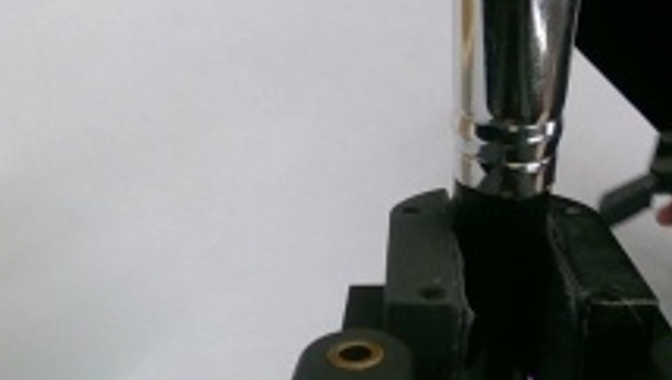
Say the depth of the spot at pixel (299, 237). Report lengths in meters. It's roughly 0.315 m from the lens.
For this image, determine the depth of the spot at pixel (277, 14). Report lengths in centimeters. Its depth is about 39.8 cm.
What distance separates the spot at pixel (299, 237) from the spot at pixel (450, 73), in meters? I'd say 0.188 m.
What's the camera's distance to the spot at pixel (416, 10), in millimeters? The spot at pixel (416, 10) sits about 470 mm away.
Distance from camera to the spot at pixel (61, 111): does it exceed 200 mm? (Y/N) Y
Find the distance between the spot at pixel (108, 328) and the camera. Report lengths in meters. Maybe 0.251 m.
